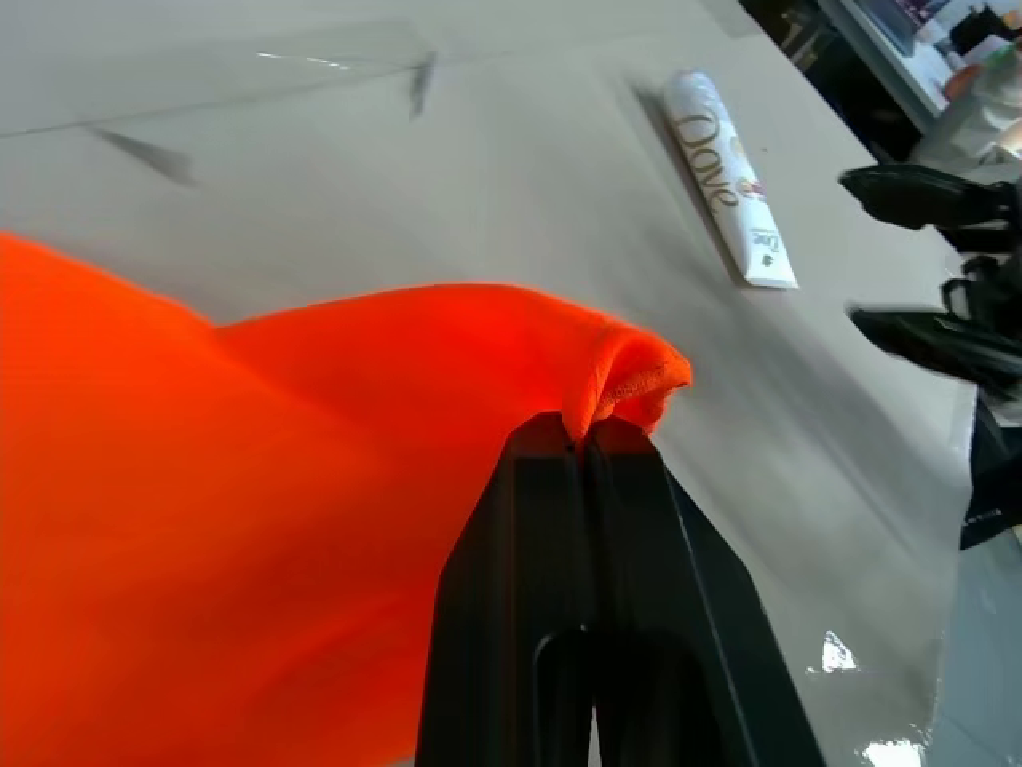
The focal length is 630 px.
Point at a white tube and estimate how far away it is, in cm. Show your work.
Pixel: (705, 128)
Endpoints: (702, 195), (755, 172)
Apparent span = √((755 − 702)² + (195 − 172)²) = 58 px
Actual span ≈ 3.6 cm
Distance from the camera = focal length × actual span ÷ apparent span = 630 × 3.6 ÷ 58 = 39.1 cm
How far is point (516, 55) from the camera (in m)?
0.349
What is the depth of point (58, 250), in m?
0.171
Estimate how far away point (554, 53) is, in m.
0.374
